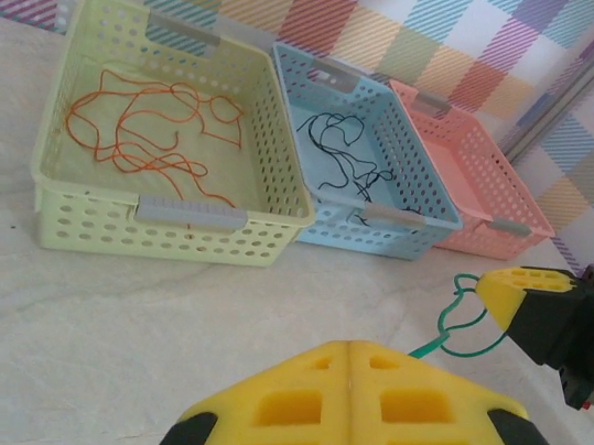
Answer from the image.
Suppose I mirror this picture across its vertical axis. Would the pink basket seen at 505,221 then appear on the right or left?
left

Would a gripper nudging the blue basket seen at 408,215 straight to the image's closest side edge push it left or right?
right

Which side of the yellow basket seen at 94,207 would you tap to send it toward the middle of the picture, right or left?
left

